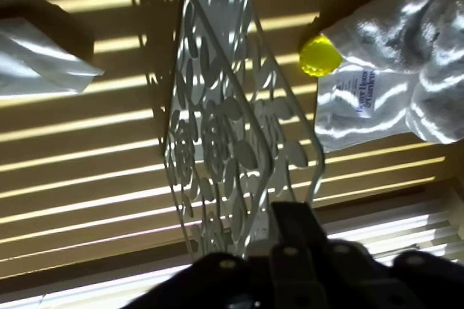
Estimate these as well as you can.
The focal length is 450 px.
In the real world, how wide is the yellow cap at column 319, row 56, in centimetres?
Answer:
About 2.8 cm, judging by the image.
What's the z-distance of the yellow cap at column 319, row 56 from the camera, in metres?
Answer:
Around 0.331 m.
